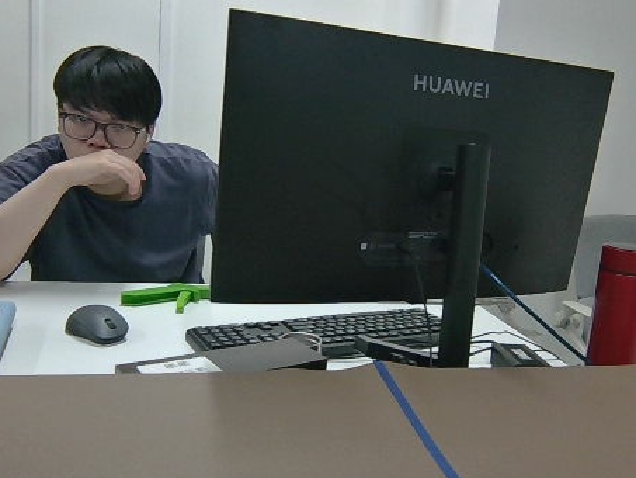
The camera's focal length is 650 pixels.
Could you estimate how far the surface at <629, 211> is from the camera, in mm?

2131

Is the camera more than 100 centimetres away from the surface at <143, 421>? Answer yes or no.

No

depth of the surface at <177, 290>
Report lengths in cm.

116.9

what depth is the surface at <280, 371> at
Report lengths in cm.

62.6

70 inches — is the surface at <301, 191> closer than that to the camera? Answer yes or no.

Yes

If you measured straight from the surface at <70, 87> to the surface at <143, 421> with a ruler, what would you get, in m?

0.830

